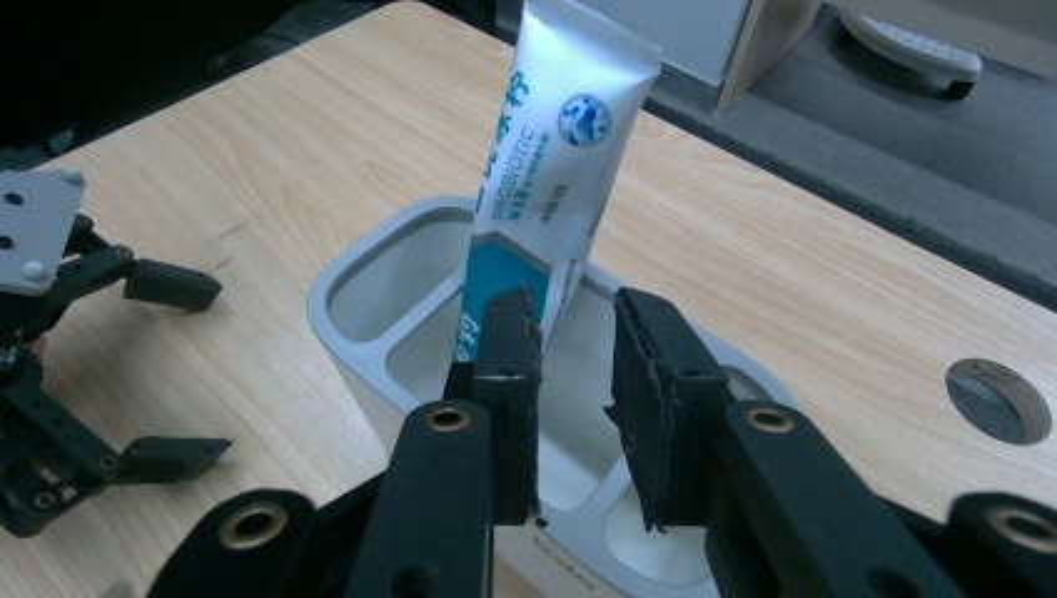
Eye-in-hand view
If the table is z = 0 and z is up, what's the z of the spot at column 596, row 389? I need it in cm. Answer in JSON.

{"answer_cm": 5.7}

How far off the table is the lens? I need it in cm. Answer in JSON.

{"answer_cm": 25.5}

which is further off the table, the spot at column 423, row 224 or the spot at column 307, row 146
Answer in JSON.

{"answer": "spot at column 423, row 224"}

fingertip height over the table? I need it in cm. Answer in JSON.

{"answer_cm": 16.0}

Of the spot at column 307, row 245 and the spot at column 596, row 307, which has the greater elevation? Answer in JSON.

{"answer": "spot at column 596, row 307"}

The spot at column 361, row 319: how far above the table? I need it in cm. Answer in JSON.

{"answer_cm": 9.1}

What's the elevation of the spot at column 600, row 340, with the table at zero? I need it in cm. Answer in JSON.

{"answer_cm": 8.6}

